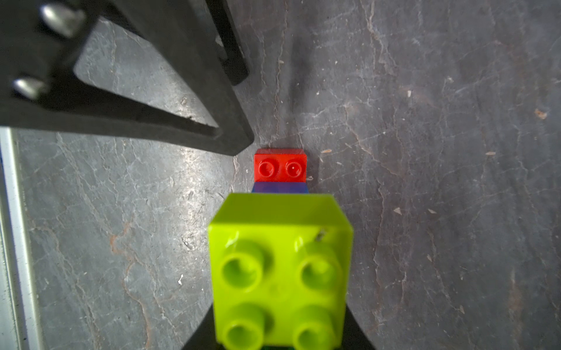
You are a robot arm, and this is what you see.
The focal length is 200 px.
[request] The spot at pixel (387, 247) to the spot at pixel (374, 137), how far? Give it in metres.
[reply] Roughly 0.076 metres in a straight line.
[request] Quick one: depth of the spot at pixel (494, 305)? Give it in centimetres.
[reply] 14.8 centimetres.
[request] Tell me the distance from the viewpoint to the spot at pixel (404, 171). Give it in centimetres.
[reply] 13.9 centimetres from the camera.
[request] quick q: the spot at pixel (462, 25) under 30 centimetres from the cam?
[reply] yes
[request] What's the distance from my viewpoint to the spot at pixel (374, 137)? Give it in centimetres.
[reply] About 13.7 centimetres from the camera.
